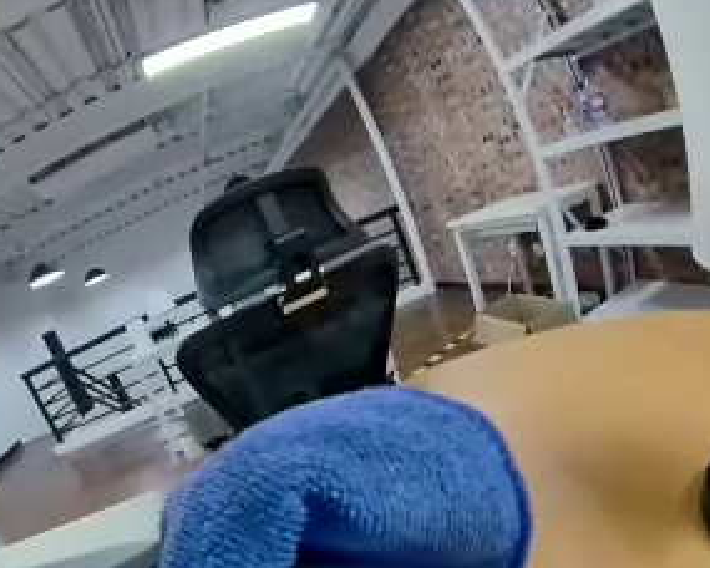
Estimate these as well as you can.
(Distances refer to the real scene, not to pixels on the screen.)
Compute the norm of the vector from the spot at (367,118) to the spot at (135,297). 3.31m
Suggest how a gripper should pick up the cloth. Pinch a raised fold, then lift.
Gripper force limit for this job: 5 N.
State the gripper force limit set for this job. 5 N
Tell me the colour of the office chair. The office chair is black.
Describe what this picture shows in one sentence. A tilted view of a loft-like office shows a blue cloth in the foreground beside a wooden-coloured surface, with a black mesh chair, white shelves and a brick wall behind.
